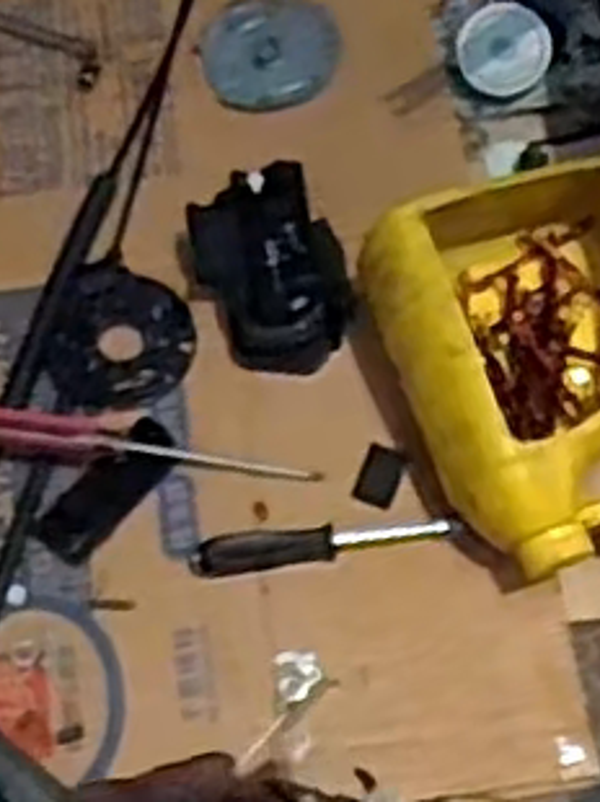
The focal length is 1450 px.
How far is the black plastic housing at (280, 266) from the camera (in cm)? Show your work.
Opposite edges: (230, 175), (325, 364)
True span: about 13.1 cm
Span in the image = sqrt((325 - 230)^2 + (364 - 175)^2) = 212 px
Depth = focal length * true span / span in the image = 1450 * 13.1 / 212 = 89.6 cm
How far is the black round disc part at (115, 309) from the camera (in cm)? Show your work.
Opposite edges: (49, 340), (197, 340)
True span: about 9.4 cm
Span in the image = 197 - 49 = 148 px
Depth = focal length * true span / span in the image = 1450 * 9.4 / 148 = 92.1 cm
